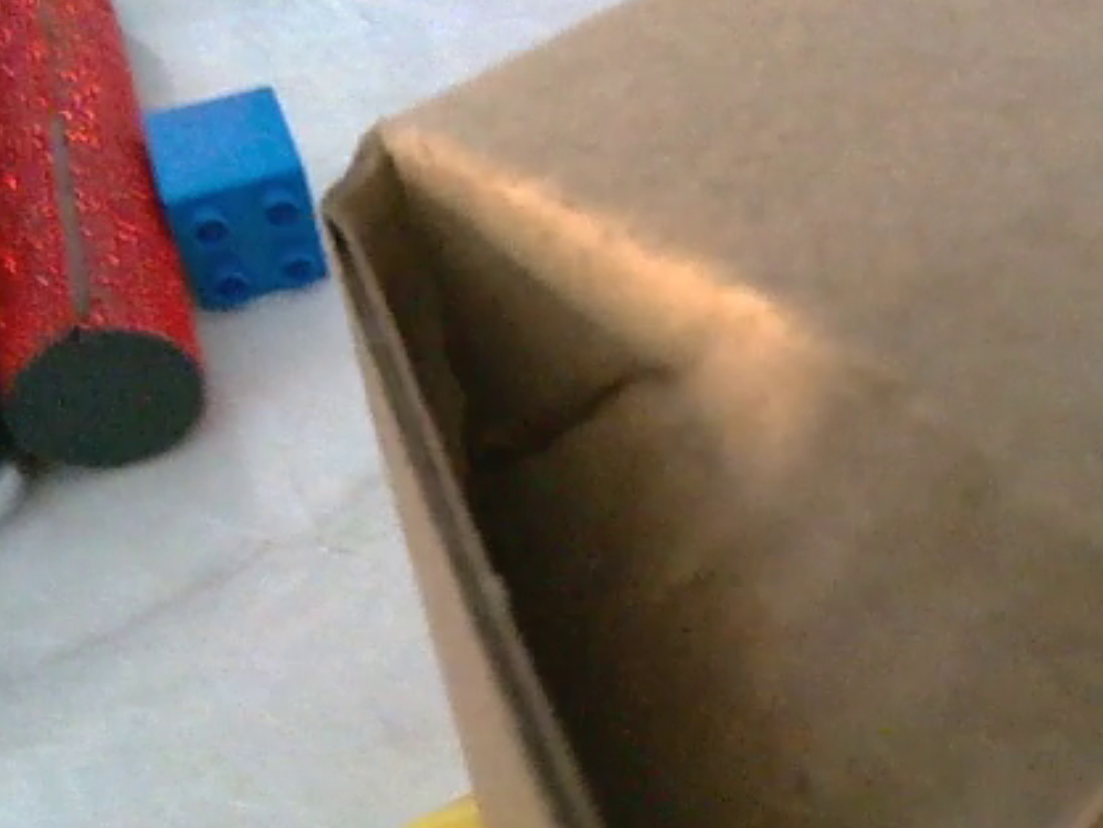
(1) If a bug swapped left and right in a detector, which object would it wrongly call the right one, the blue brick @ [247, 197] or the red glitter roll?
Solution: the red glitter roll
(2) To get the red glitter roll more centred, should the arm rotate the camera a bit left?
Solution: yes
